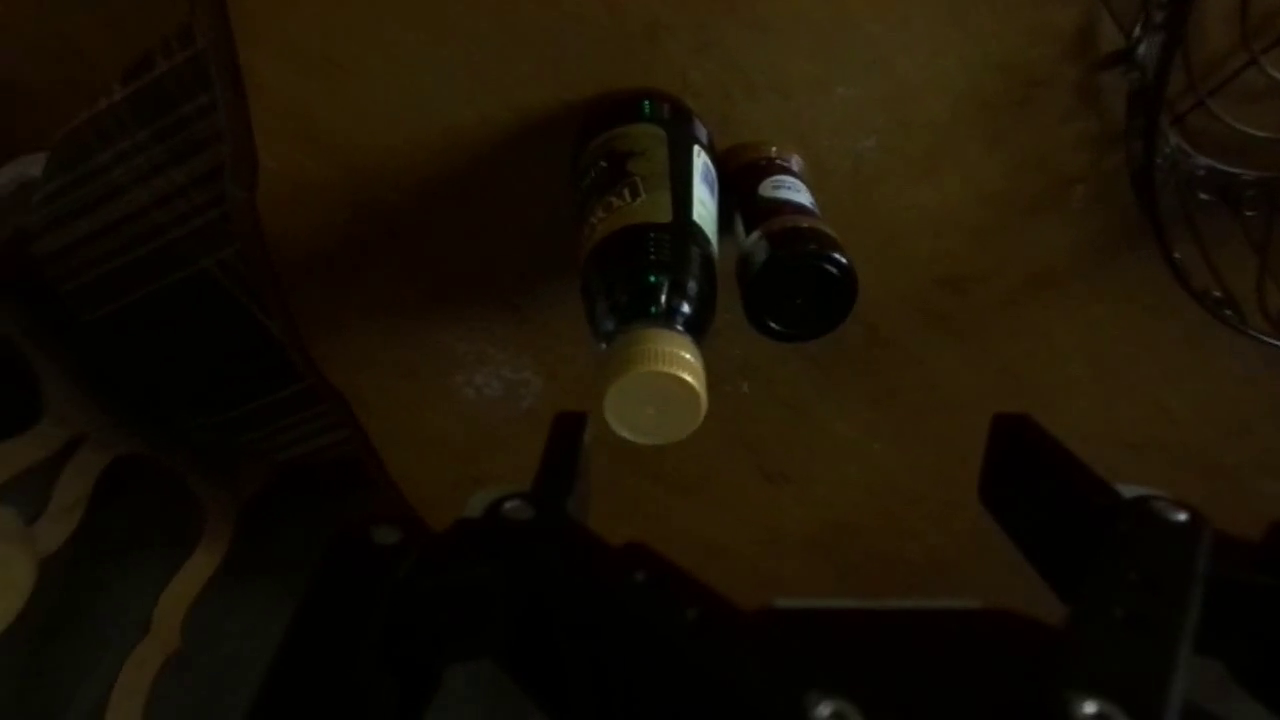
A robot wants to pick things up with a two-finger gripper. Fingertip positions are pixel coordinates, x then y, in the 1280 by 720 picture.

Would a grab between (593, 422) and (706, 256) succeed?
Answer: Yes

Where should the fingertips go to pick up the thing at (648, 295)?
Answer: [[563, 318], [734, 314]]

